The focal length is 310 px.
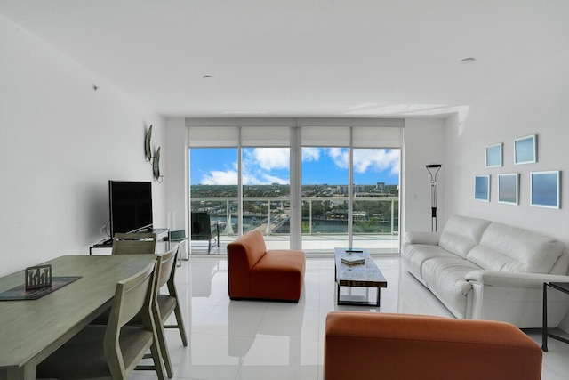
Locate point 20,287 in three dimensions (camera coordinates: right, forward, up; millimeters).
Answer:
(-1703, 1975, -630)

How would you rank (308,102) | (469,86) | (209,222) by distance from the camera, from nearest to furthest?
(469,86) → (308,102) → (209,222)

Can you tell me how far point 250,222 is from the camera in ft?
20.1

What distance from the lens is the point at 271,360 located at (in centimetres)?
246

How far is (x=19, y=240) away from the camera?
2.54 m

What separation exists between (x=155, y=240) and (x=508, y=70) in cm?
430

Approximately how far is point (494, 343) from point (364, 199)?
4901mm

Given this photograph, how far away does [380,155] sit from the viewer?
20.0ft

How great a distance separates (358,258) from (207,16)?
10.3 ft

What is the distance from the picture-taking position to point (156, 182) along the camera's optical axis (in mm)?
5492

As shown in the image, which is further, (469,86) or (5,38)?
(469,86)

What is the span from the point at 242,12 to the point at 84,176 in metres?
2.51

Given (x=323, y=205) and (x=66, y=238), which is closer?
(x=66, y=238)

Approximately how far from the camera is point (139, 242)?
3051mm

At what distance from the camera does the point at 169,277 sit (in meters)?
2.45

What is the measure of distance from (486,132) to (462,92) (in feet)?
2.54

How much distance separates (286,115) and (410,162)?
2.58 m

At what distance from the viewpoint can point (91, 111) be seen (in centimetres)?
354

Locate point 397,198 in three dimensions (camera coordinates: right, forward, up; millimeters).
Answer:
(2281, 6172, -161)

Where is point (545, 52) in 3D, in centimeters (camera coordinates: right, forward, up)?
(257, 302, 136)

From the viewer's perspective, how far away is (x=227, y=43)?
2.81 metres

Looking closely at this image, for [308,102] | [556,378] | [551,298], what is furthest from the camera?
[308,102]

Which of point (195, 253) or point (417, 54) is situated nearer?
point (417, 54)
